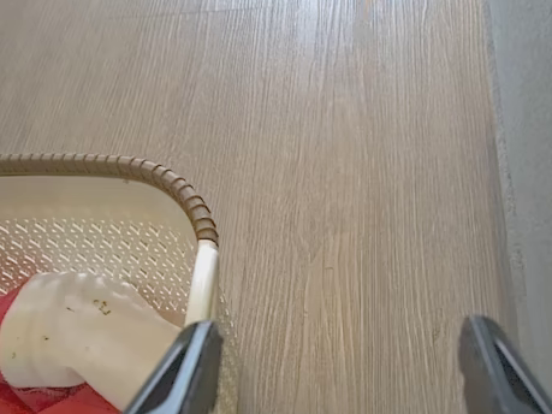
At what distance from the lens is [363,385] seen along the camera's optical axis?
38.7cm

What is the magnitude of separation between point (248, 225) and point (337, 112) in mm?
132

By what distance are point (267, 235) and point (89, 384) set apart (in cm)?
17.2

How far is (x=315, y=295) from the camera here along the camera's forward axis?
1.411 ft

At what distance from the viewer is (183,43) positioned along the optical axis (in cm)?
60.5

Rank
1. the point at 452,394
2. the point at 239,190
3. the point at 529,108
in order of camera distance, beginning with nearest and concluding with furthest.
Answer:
the point at 529,108
the point at 452,394
the point at 239,190

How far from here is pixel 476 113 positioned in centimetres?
49.2

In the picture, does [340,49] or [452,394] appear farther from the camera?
[340,49]

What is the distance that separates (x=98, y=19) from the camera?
2.139ft

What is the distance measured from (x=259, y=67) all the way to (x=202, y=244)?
322 millimetres

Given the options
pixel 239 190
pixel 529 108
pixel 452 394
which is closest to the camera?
pixel 529 108

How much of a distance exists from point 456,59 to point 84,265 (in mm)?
361

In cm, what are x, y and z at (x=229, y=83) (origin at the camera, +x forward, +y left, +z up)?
(56.3, 4.2, 11.3)

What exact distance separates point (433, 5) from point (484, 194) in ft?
0.73

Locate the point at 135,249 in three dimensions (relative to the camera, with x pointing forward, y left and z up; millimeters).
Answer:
(350, 80, -25)

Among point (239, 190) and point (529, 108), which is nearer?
point (529, 108)

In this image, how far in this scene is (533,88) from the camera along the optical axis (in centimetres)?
28.3

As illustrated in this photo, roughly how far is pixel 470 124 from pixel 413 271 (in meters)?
0.15

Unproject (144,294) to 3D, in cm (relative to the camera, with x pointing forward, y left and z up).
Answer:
(38.3, 8.2, -5.6)

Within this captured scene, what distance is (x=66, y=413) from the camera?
350mm

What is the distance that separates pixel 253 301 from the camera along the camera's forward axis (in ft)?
1.43

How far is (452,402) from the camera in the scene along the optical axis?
0.37 m
